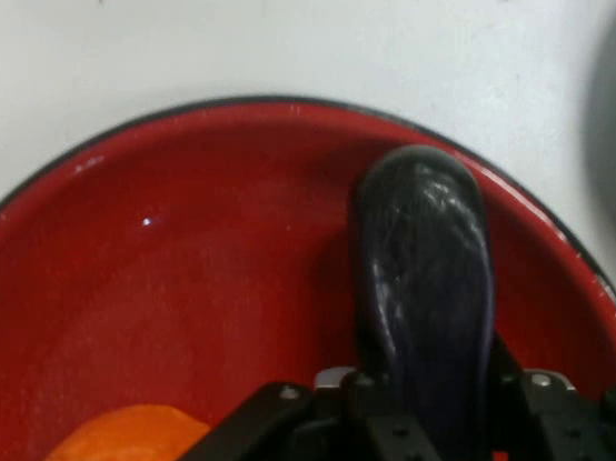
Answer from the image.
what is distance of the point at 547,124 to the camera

~253mm.

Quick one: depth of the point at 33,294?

~246mm.

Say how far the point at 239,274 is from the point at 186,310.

~23mm.

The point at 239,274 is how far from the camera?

~248mm.

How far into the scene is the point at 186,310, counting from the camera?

~248mm.

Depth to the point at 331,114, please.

~228mm.

